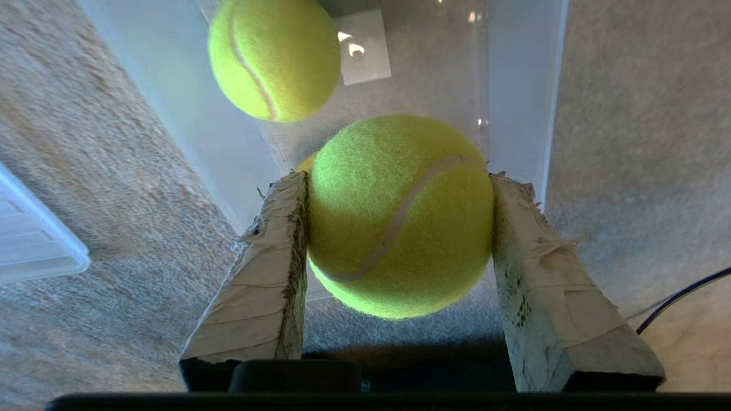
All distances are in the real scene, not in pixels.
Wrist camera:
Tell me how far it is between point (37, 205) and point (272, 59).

25.6 cm

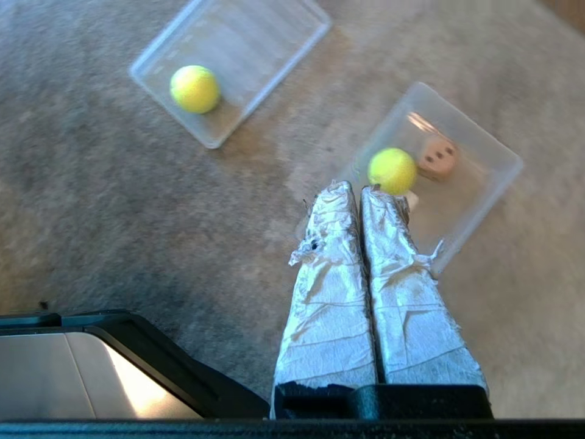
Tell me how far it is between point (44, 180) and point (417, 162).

56.9 cm

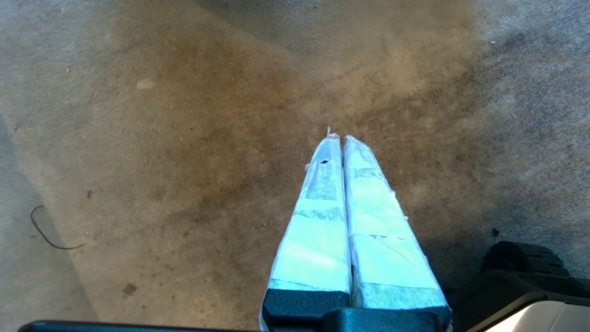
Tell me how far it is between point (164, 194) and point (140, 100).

16.0 cm

